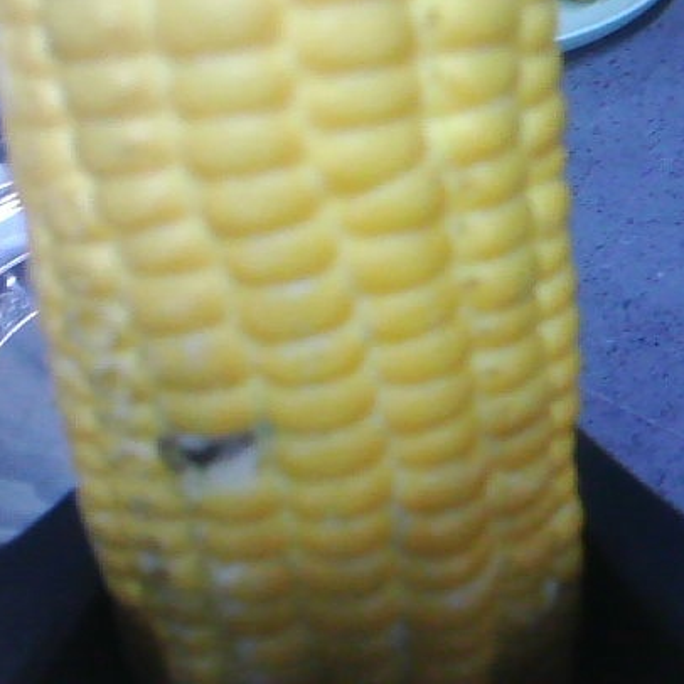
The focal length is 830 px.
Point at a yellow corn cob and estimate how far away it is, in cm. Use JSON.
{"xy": [280, 95], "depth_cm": 6.1}
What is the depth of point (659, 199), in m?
0.380
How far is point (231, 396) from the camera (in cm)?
6.7
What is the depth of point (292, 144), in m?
0.062
